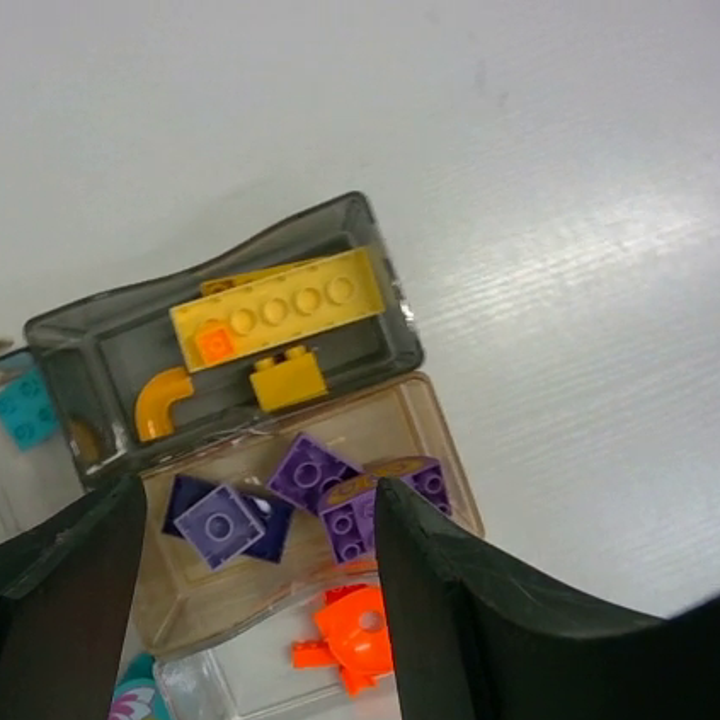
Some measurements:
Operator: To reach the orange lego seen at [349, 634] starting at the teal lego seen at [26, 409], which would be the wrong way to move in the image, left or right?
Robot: left
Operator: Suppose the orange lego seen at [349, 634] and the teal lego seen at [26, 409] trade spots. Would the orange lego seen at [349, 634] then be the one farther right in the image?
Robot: no
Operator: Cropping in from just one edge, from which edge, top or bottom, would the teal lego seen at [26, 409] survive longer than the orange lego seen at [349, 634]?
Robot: bottom
